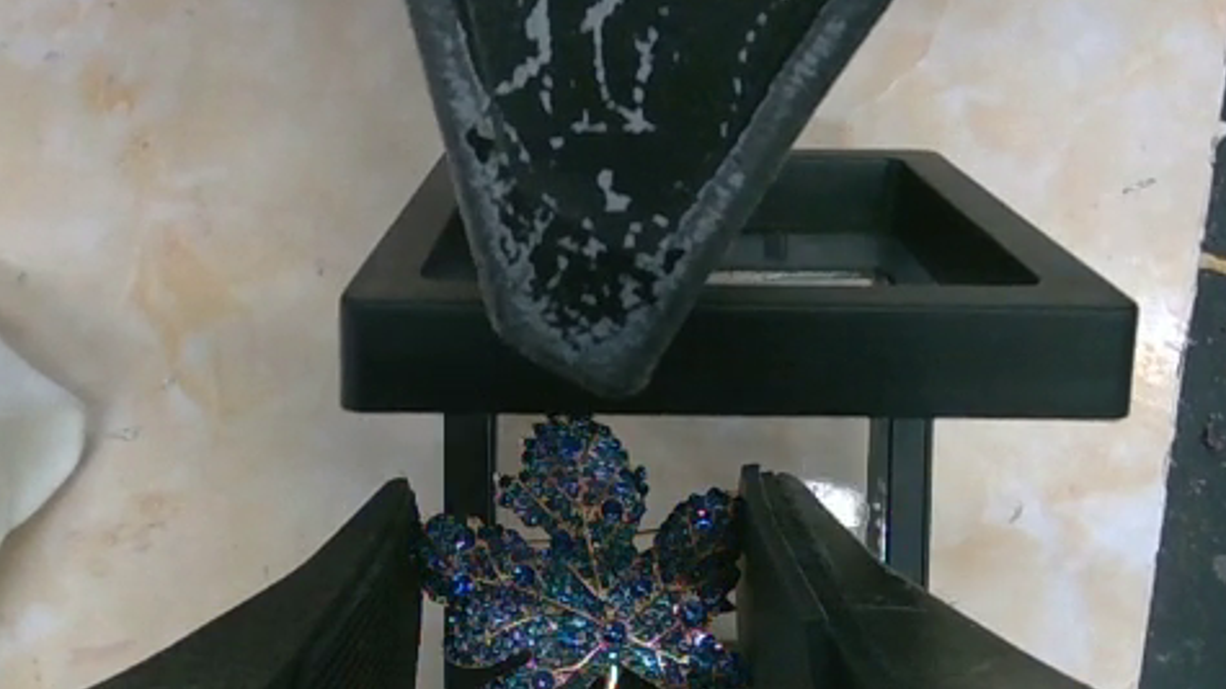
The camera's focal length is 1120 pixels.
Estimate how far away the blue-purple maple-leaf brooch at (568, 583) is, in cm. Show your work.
Real size: about 3.7 cm
Opposite edges: (445, 635), (734, 516)
Apparent size = sqrt((734 - 445)^2 + (635 - 516)^2) = 313 px
Distance from the camera = focal length * real size / apparent size = 1120 * 3.7 / 313 = 13.2 cm
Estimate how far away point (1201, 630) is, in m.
0.18
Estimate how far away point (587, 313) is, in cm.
8.6
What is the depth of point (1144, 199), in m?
0.19
